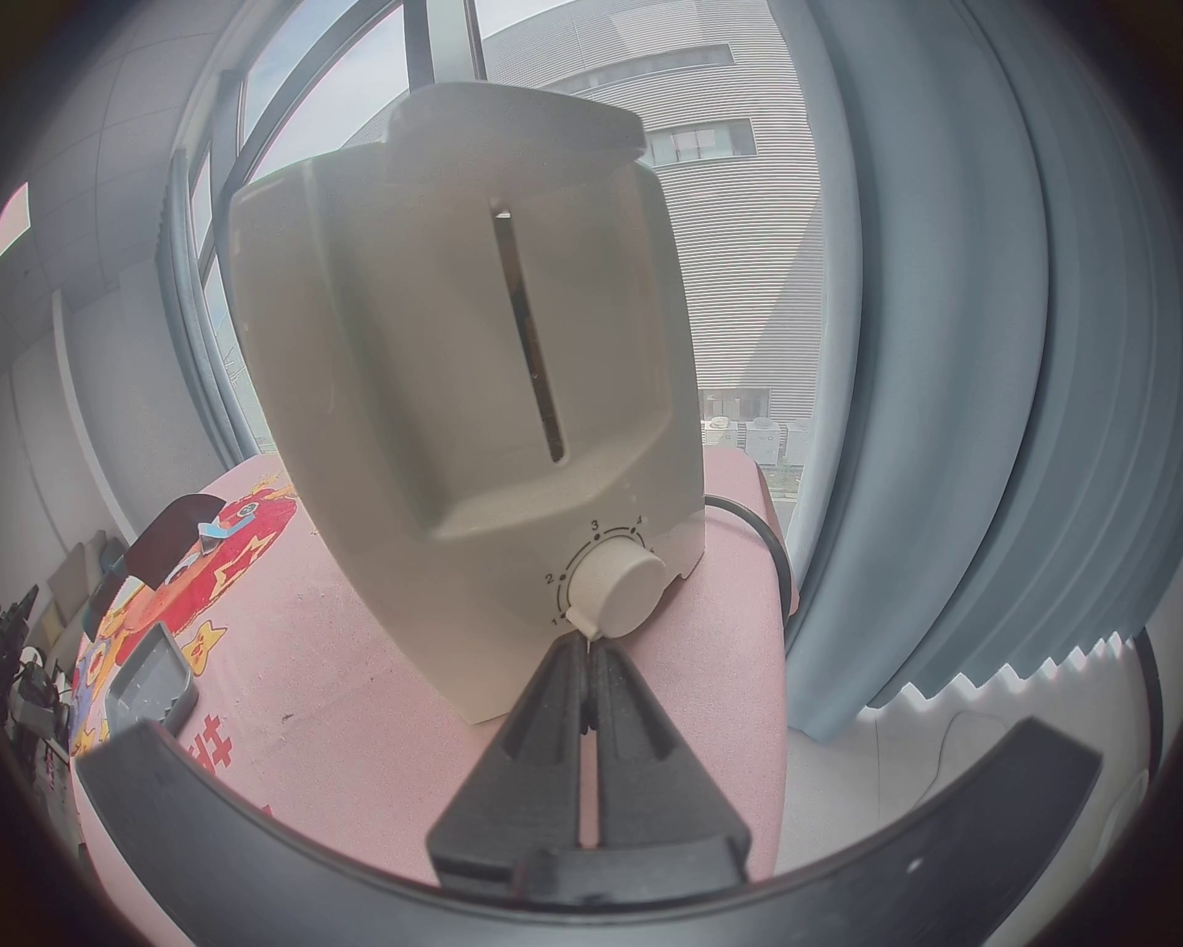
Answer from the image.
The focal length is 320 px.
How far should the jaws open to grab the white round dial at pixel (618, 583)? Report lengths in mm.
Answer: 29 mm
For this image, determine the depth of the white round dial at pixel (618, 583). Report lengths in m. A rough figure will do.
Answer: 0.08 m
